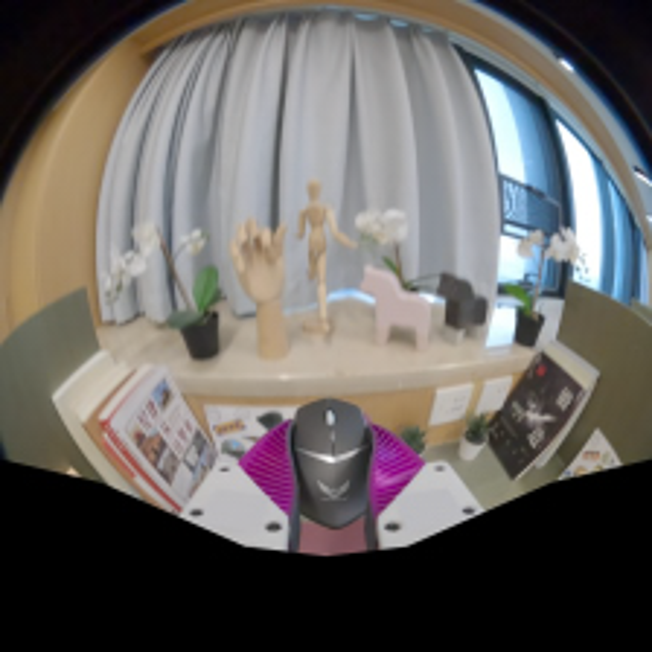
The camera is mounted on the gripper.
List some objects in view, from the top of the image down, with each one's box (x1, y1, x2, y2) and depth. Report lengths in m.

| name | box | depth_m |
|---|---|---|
| wooden mannequin figure | [297, 180, 358, 335] | 0.483 |
| white potted orchid | [355, 210, 428, 291] | 0.487 |
| wooden hand model | [230, 218, 288, 358] | 0.400 |
| white potted orchid | [105, 221, 221, 358] | 0.412 |
| pink horse figurine | [361, 265, 431, 349] | 0.470 |
| small potted plant | [166, 265, 221, 358] | 0.426 |
| black horse figurine | [437, 274, 486, 332] | 0.461 |
| book | [99, 364, 218, 512] | 0.296 |
| book | [204, 405, 297, 466] | 0.437 |
| small potted plant | [460, 413, 489, 460] | 0.434 |
| small potted plant | [399, 425, 425, 454] | 0.428 |

